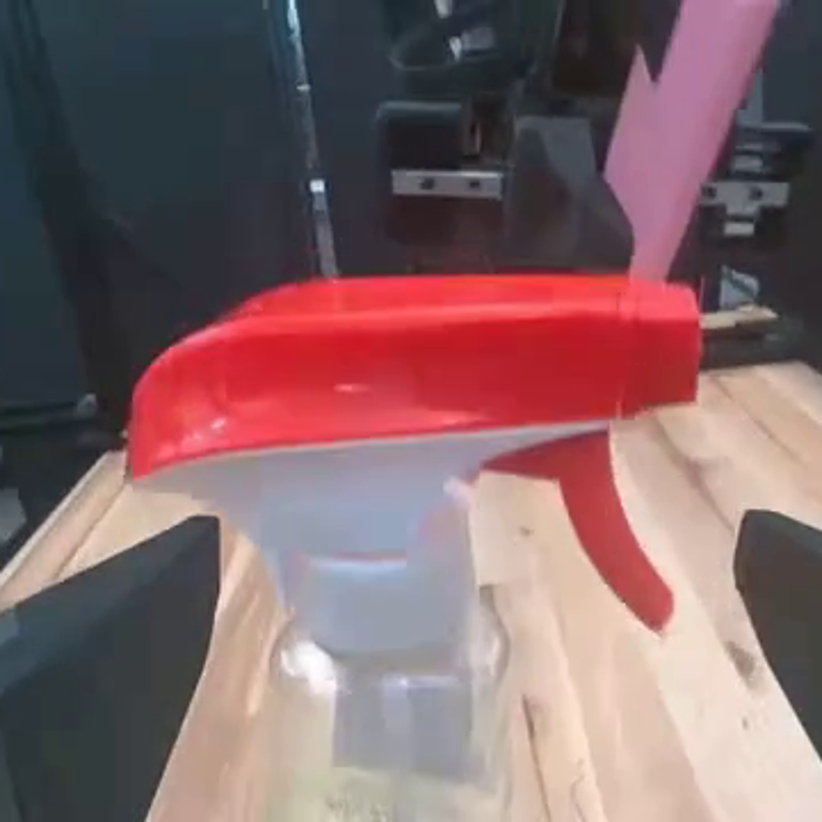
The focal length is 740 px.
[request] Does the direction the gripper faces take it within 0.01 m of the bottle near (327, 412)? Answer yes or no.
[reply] No.
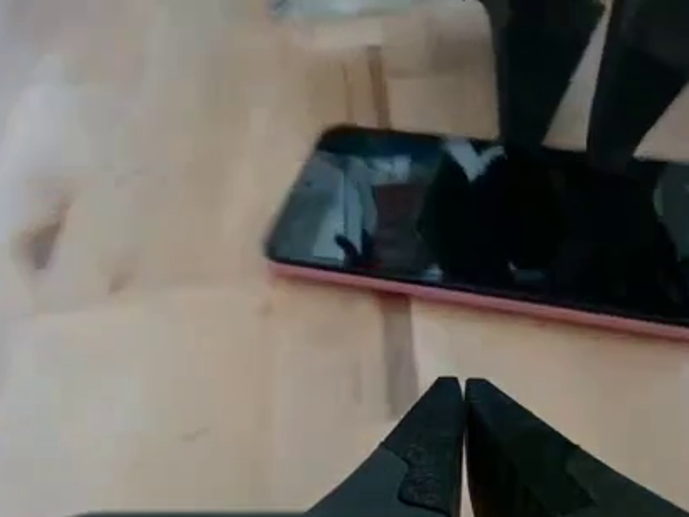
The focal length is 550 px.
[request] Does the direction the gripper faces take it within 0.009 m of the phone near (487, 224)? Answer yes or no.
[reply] No.
